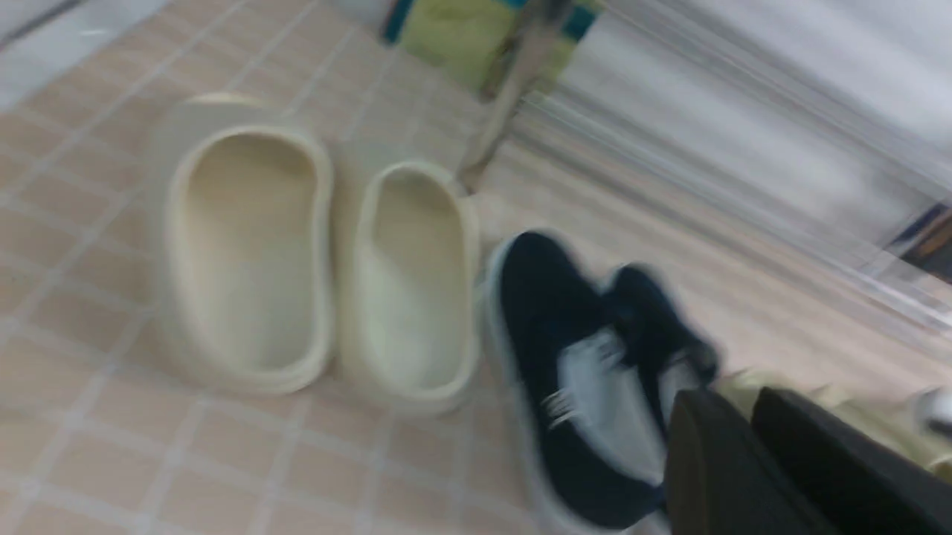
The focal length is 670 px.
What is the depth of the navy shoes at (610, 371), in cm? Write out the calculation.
Actual size ≈ 14.6 cm
Endpoints: (511, 400), (708, 343)
Apparent size = √((708 − 511)² + (400 − 343)²) = 205 px
Depth = focal length × actual size / apparent size = 670 × 14.6 / 205 = 47.7 cm
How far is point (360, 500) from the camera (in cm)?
36.1
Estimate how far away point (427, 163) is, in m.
0.463
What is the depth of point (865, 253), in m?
0.909
